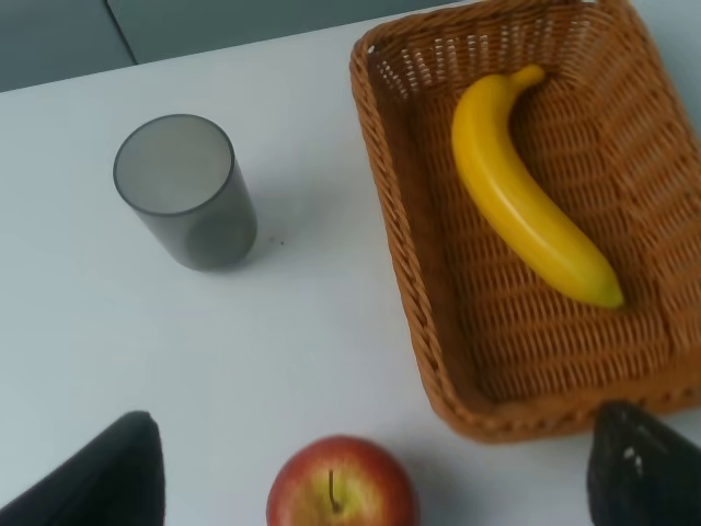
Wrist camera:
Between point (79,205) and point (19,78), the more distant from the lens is point (19,78).
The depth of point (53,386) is 450 mm.
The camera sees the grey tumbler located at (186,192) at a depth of 402 mm.
